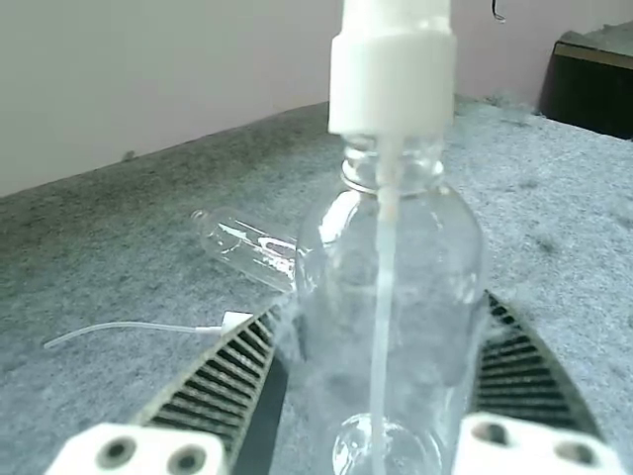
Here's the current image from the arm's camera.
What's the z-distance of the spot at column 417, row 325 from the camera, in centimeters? It's 10.7 cm away.
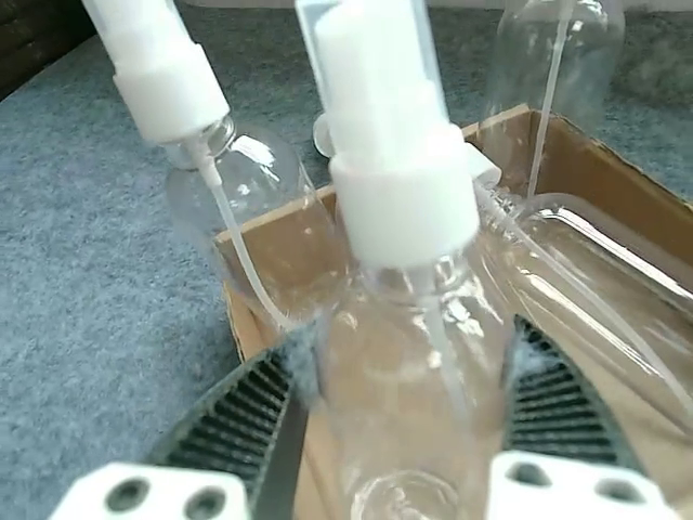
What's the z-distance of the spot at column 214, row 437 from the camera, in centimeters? It's 9.1 cm away.
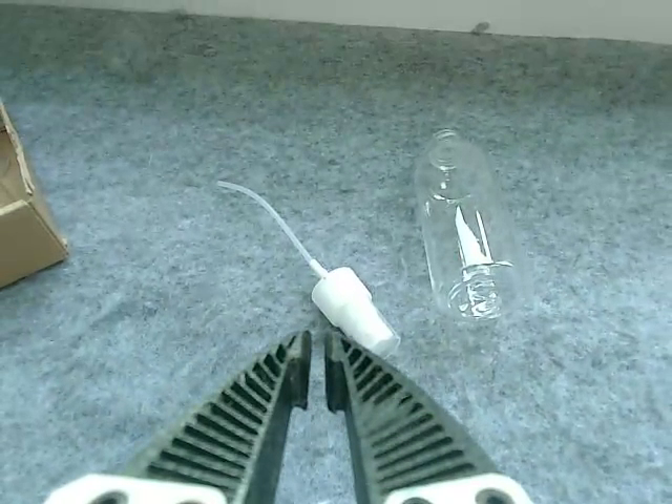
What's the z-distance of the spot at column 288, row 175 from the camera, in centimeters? It's 28.6 cm away.
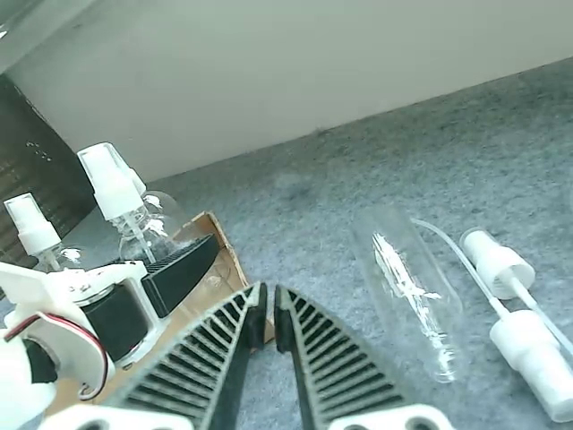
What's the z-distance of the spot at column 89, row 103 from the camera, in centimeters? It's 59.4 cm away.
